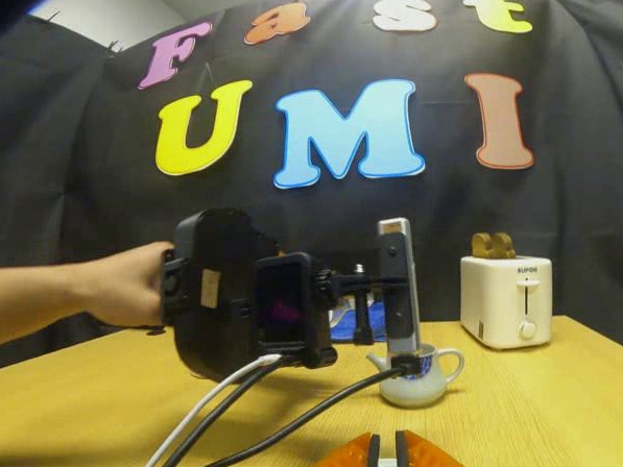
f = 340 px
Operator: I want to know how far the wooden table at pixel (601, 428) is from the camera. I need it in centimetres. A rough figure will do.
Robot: 17 cm
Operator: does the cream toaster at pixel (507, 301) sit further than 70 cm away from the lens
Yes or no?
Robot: no
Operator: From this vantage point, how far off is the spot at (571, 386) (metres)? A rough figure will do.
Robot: 0.27 m
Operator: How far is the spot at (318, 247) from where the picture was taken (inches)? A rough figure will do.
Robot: 30 in
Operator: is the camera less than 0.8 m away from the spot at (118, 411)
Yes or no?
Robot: yes
